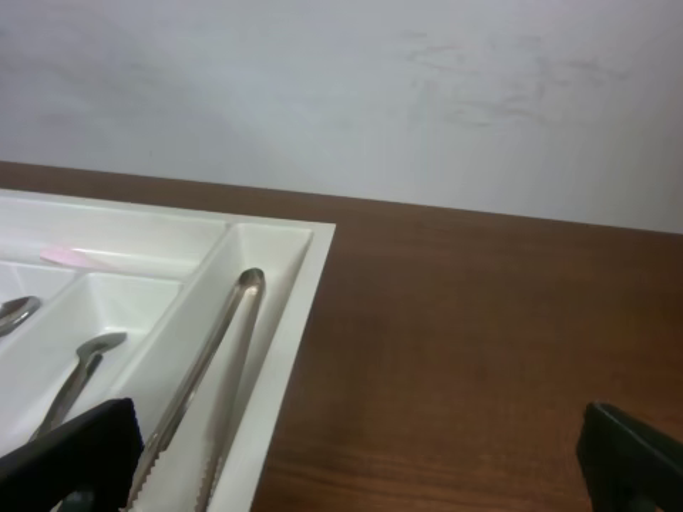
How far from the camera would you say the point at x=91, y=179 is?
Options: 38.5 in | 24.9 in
24.9 in

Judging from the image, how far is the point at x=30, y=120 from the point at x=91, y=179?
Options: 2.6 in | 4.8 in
4.8 in

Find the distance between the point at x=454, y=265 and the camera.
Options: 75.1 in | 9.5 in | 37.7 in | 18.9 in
18.9 in

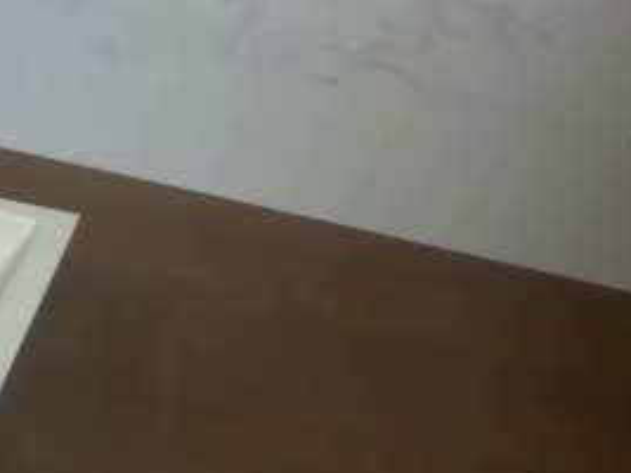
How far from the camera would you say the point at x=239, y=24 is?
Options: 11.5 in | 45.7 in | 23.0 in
23.0 in

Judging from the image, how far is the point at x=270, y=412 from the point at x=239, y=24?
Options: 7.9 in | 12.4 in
12.4 in

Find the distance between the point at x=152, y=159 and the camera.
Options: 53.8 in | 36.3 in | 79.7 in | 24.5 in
24.5 in

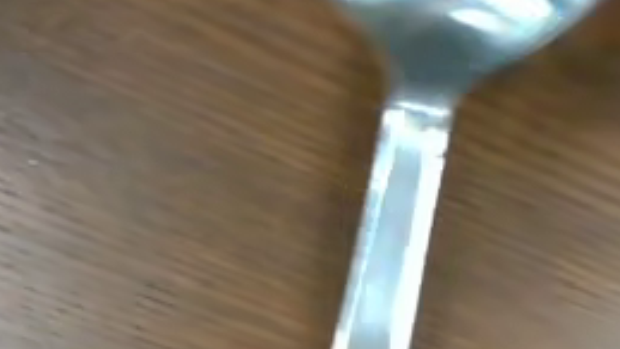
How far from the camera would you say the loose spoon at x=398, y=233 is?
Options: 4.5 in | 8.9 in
4.5 in

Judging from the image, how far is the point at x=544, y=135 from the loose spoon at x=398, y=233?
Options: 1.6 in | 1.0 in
1.0 in

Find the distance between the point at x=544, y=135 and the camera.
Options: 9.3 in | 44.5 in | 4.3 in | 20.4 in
4.3 in

